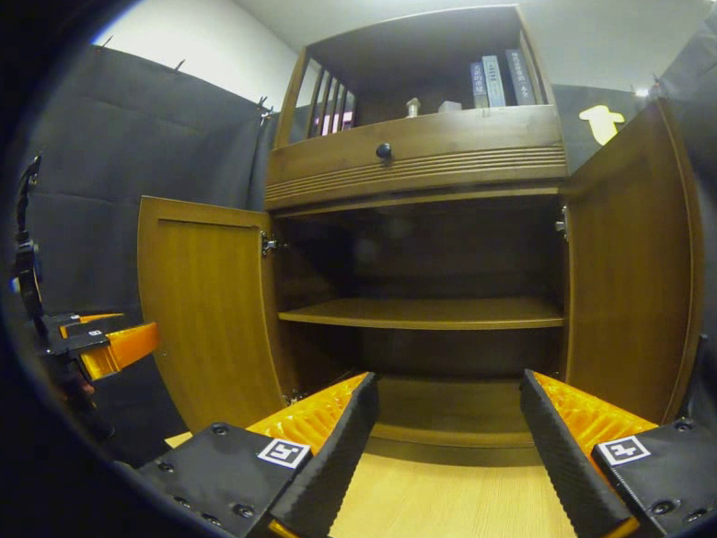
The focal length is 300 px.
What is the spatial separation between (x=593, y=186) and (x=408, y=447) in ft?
2.24

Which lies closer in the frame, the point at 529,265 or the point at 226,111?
the point at 529,265

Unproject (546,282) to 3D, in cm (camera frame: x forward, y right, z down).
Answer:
(66.0, 48.7, 4.7)

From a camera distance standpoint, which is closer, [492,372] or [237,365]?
[237,365]

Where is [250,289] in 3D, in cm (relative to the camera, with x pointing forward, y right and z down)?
(57.5, -22.2, 4.8)

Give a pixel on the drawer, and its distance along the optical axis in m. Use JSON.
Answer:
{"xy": [419, 159], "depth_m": 0.438}

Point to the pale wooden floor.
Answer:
[456, 505]

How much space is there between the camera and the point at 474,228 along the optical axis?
0.74 metres

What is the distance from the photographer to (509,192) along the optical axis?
14.75 inches

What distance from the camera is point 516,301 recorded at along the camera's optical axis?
0.57 meters

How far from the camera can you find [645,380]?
0.12 metres

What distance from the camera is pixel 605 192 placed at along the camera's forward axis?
18.3cm

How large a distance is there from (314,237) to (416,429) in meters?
0.56

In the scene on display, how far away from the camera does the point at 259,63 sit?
1.37 metres

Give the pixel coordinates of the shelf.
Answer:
(428, 313)

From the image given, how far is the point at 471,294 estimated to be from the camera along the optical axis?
2.455 ft

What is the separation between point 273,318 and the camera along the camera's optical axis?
0.61m

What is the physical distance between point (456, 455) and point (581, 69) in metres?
1.78

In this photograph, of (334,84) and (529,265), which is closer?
(529,265)

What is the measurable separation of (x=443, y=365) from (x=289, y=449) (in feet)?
2.71
